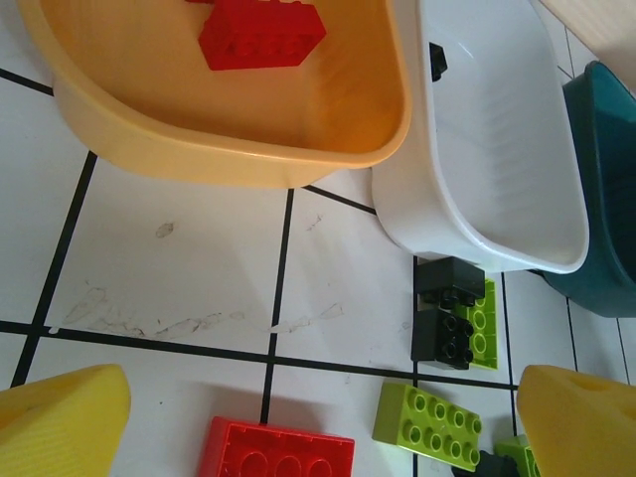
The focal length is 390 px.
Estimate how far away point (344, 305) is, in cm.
22.7
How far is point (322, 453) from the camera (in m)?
0.174
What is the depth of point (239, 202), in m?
0.208
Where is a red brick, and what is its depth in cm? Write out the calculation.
Location: (281, 454)
Endpoints: (204, 446), (354, 446)
Size in the image = 354 - 204 = 150 px
Physical size ≈ 6.7 cm
Depth = focal length · physical size / size in the image = 390 · 6.7 / 150 = 17.4 cm
